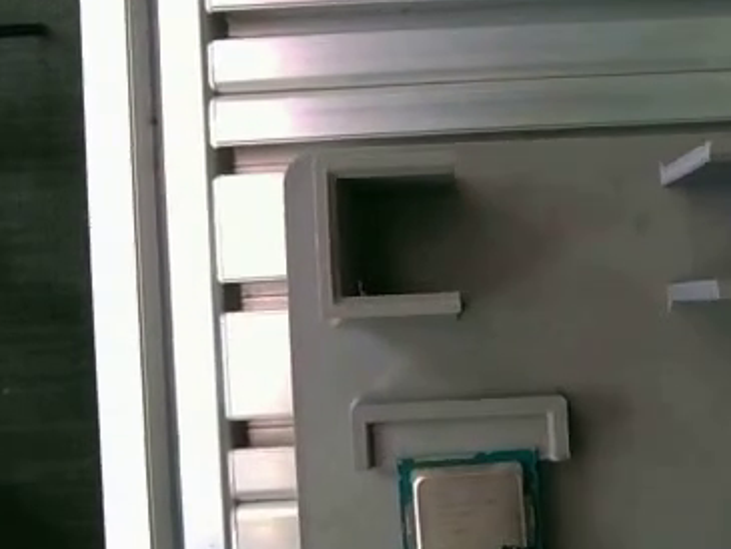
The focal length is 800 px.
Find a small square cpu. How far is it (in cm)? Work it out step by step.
Location: (469, 505)
Opposite edges: (403, 526), (537, 516)
Span in pixels = sqrt((537 - 403)^2 + (526 - 516)^2) = 134 px
Physical span ≈ 3.6 cm
Depth = focal length * physical span / span in pixels = 800 * 3.6 / 134 = 21.5 cm
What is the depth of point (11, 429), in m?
1.07
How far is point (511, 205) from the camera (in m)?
0.23
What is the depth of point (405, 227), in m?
0.23
